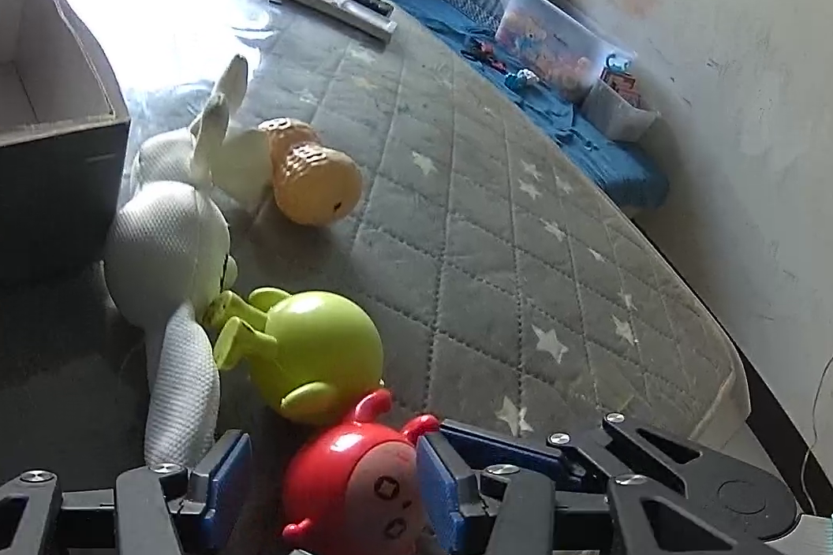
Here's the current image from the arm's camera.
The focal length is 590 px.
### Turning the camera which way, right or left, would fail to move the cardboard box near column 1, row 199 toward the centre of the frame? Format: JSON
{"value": "right"}

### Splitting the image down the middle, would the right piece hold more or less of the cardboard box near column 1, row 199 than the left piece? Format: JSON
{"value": "less"}

